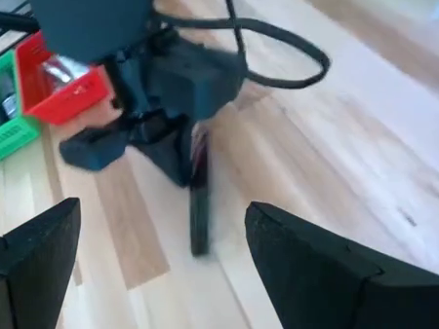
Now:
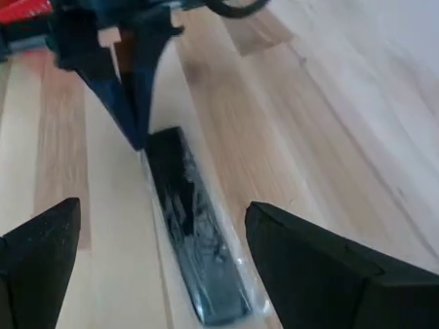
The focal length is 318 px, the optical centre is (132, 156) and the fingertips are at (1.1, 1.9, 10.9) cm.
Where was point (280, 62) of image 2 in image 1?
[268, 111]
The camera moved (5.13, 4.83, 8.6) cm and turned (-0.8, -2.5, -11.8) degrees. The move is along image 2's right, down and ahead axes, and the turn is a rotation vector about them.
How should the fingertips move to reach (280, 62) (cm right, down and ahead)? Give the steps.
In image 1: (268, 111)
Lens distortion: small
Corrected for the turn = (268, 111) rotated by (0.8, 2.5, 11.8) degrees = (292, 136)
Disparity in y = 136 - 62 = 74 px
Pixels from centre = 136 - 156 = -20 px
Depth = (focal length * move down - pixels from centre * move ahead) / disparity = (318 * 4.83 - (-20) * 8.6) / 74 = (1535.94 - (-172)) / 74 = 1707.94 / 74 = 23.1 cm
Right of the camera = (x - centre x) * depth / focal length = (280 - 132) * 23.1 / 318 = 10.8 cm
Down from the camera = (y - centre y) * depth / focal length = (62 - 156) * 23.1 / 318 = -6.8 cm
Offset = (right, down, depth) - fingertips = (10.8, -6.8, 23.1) - (1.1, 1.9, 10.9) = (9.7, -8.7, 12.2) cm
Is that point where the fingertips would close? no
